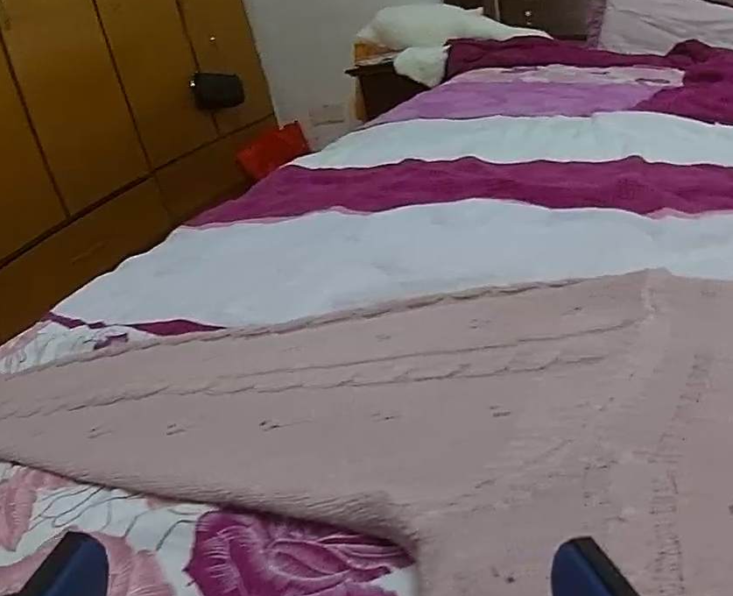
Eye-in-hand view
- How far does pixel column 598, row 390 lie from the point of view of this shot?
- Estimated at 0.200 m.
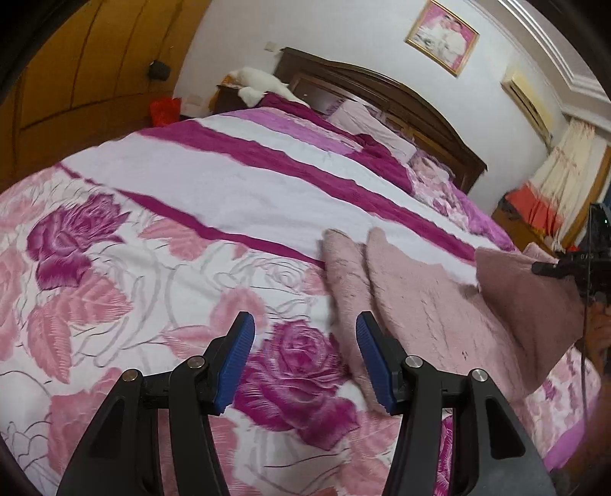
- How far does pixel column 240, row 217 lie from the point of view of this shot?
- Estimated at 0.244 m.
